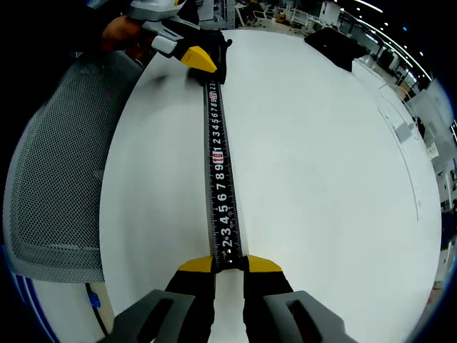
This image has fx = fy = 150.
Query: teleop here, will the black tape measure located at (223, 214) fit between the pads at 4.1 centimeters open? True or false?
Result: true
